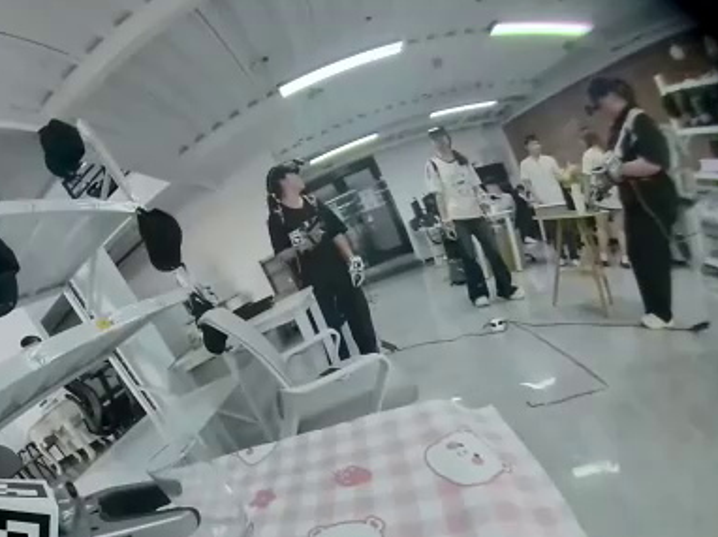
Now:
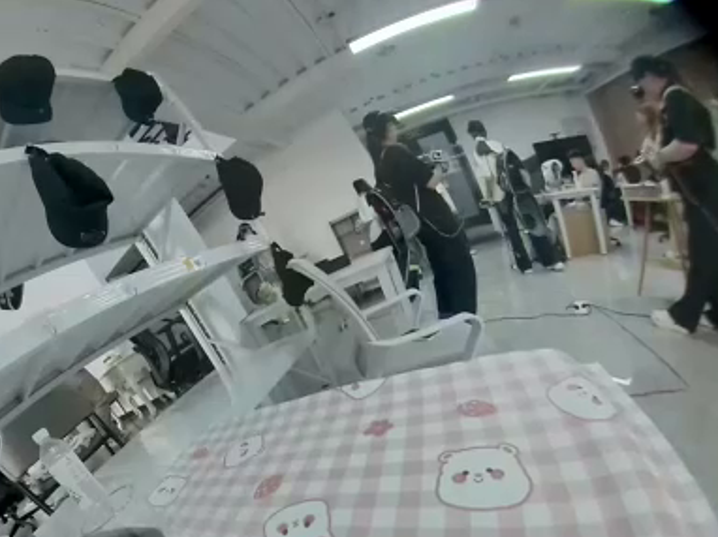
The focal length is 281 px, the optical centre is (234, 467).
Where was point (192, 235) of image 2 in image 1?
[119, 283]
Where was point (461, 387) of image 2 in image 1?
[343, 451]
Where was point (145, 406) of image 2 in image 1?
[84, 449]
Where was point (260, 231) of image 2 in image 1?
[181, 281]
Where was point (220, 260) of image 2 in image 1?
[137, 316]
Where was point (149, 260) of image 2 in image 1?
[77, 309]
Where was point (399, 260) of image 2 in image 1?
[318, 301]
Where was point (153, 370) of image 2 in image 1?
[86, 417]
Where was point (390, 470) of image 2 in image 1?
out of view
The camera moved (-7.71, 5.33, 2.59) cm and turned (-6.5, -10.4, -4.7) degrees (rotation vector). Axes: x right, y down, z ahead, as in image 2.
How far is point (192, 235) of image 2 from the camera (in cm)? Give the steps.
In image 1: (119, 283)
Lens distortion: too large to triangulate
Depth ≈ 122.7 cm
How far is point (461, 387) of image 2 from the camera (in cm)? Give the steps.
In image 1: (343, 451)
Lens distortion: too large to triangulate
Depth ≈ 28.5 cm
